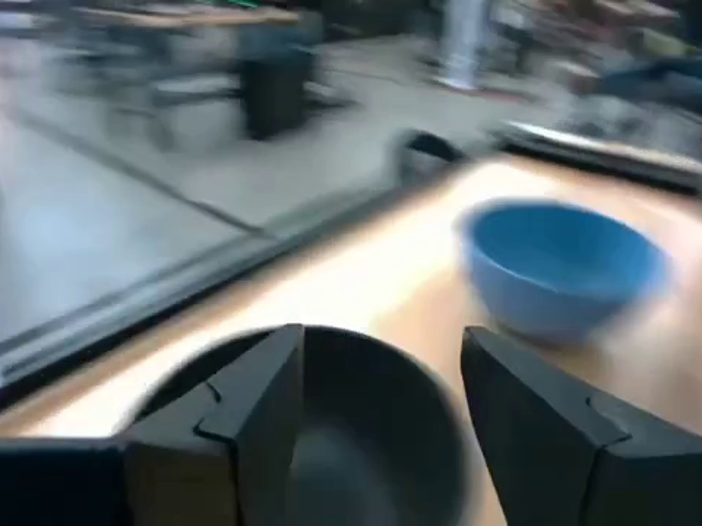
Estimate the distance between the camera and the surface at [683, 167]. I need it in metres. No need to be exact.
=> 0.7
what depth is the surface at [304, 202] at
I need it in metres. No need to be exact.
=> 2.8
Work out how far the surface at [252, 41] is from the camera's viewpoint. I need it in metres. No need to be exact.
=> 3.8
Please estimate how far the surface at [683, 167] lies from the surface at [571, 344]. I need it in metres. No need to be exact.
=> 0.5
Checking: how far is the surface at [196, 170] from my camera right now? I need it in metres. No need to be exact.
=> 3.2
